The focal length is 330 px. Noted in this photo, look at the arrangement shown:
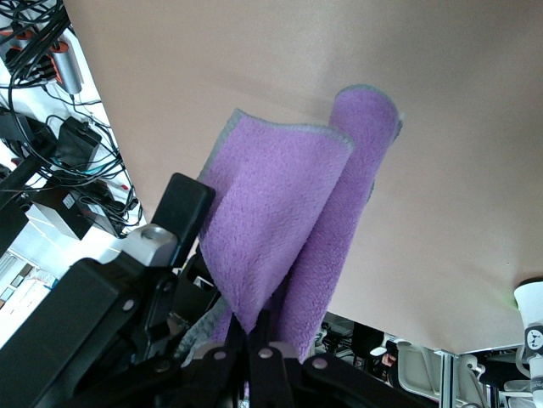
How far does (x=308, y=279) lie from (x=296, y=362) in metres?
0.05

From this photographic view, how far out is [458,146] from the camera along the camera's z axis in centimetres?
44.7

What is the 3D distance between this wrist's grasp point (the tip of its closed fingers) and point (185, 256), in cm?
4.9

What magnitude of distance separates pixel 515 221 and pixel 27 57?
801mm

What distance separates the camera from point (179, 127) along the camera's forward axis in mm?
610

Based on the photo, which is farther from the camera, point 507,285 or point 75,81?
point 507,285

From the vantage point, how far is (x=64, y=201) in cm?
95.8

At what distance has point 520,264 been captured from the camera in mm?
595

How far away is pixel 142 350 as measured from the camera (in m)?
0.17

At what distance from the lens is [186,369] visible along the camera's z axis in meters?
0.11

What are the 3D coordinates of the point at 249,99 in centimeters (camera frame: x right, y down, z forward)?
(-3.7, -16.3, 50.4)

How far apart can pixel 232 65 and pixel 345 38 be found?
0.544 ft

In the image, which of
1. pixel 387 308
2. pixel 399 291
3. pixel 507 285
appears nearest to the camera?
pixel 507 285

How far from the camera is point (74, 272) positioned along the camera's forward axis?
15.2cm

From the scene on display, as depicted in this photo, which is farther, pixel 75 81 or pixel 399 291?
pixel 399 291

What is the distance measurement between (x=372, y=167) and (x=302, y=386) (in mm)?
116

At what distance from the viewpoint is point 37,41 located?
48.8 centimetres

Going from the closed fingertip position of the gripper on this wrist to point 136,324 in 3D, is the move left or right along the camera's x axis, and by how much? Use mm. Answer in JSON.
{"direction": "left", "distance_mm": 59}

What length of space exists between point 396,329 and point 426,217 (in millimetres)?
573

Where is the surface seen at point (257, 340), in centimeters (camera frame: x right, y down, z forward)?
(-0.6, 5.3, 12.9)

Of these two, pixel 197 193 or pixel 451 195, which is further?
pixel 451 195

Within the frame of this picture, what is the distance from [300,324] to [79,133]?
0.75 m

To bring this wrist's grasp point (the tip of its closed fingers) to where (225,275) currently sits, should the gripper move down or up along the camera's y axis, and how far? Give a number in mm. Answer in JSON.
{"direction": "up", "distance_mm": 28}

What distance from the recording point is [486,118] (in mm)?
404

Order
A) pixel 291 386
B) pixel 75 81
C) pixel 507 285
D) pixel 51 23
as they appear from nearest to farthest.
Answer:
pixel 291 386 → pixel 51 23 → pixel 75 81 → pixel 507 285

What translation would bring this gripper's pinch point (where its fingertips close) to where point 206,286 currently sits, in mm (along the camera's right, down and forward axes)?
(-48, 11, 126)

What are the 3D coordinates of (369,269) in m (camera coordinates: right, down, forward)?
(0.229, 0.154, 0.785)
